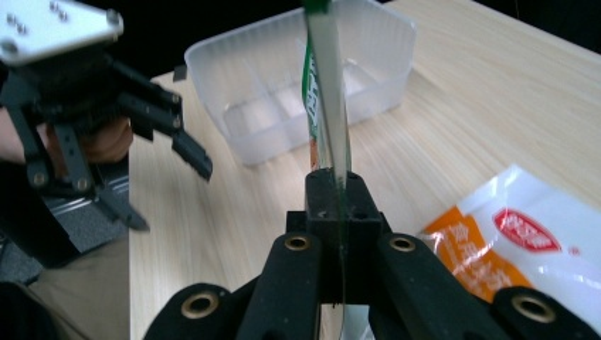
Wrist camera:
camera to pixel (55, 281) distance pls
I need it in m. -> It's roughly 0.383 m from the lens.
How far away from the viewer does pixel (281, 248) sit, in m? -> It's about 0.070 m away.
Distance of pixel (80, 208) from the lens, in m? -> It's 1.213 m away.
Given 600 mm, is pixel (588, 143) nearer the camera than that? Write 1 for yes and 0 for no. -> 1
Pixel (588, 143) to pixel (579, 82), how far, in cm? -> About 10.8 cm.
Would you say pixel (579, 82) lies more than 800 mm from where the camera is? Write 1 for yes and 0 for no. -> 0
